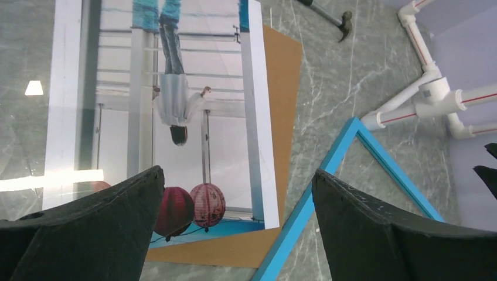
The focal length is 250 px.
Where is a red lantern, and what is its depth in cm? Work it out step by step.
Pixel: (176, 210)
Endpoints: (169, 240), (182, 188)
Span in the image = √((182 − 169)² + (240 − 188)²) = 54 px
True span ≈ 6.6 cm
Distance from the camera = focal length × true span / span in the image = 250 × 6.6 / 54 = 30.6 cm
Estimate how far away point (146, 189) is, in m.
0.123
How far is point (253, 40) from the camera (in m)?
0.439
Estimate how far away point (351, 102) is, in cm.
54.1
